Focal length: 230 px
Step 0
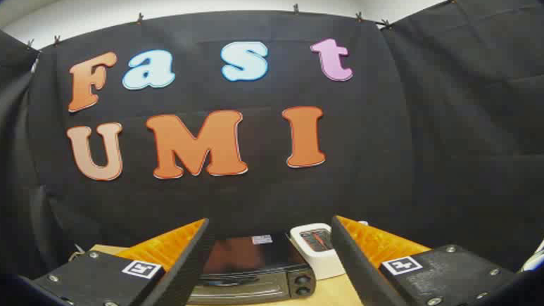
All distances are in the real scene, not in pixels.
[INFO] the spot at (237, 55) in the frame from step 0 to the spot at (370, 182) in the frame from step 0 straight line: 95.1 centimeters
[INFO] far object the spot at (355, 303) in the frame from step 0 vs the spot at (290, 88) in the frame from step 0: The spot at (290, 88) in the frame from step 0
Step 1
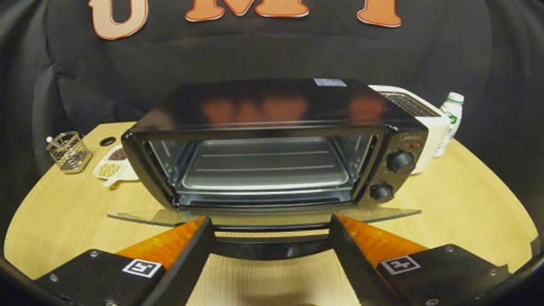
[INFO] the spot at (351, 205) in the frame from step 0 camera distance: 105.3 centimeters
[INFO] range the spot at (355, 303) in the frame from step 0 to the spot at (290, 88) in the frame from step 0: 97.3 centimeters
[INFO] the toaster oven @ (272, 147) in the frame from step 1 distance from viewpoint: 42.9 centimeters
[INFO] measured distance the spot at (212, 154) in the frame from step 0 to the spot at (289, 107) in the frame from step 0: 41.0 centimeters
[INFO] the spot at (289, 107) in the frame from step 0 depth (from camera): 99.8 centimeters
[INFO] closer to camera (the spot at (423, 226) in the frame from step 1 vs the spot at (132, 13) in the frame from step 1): The spot at (423, 226) in the frame from step 1
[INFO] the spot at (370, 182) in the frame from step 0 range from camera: 107.4 centimeters
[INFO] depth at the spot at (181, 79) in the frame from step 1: 77.5 centimeters
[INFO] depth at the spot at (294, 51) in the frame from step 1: 70.3 centimeters
